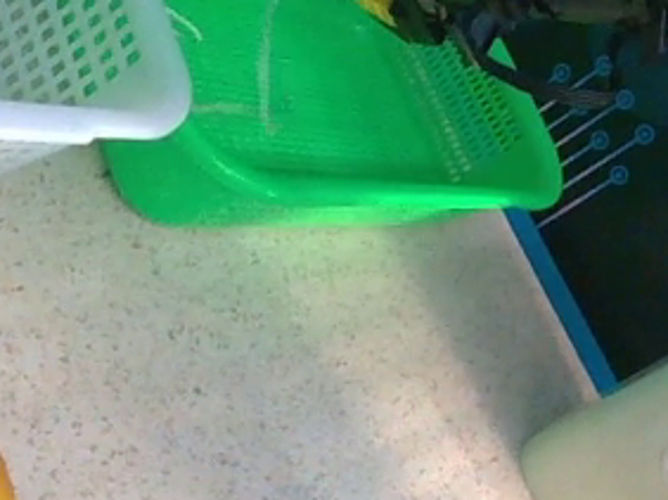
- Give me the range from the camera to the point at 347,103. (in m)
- 0.707 meters
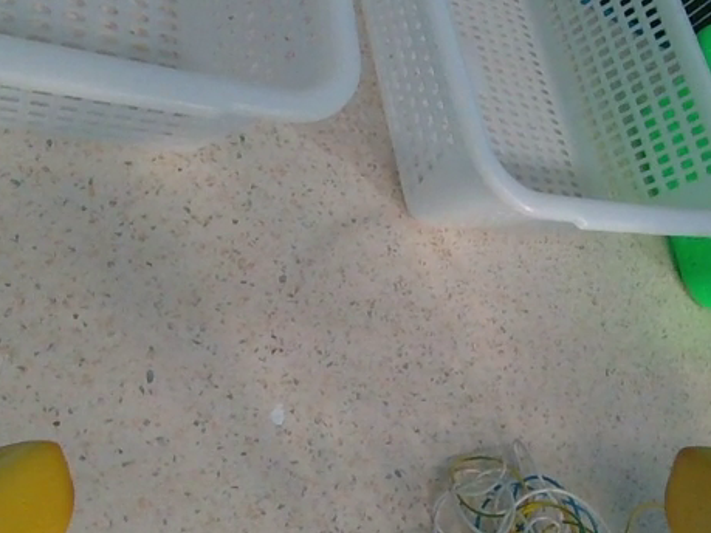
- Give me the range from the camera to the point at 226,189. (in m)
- 0.321 meters
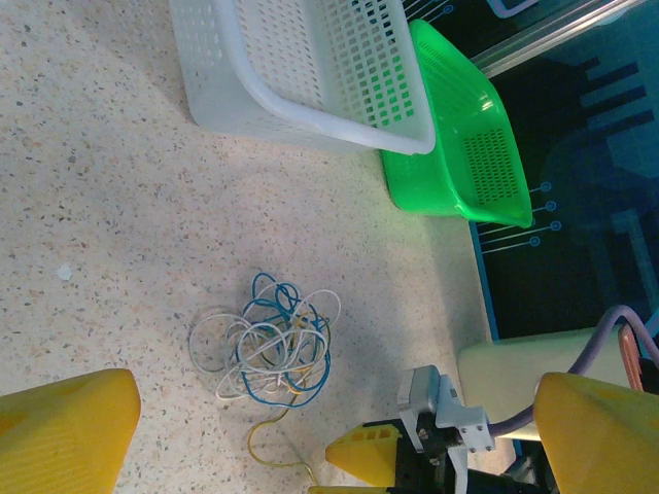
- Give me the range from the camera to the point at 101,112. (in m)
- 0.265 meters
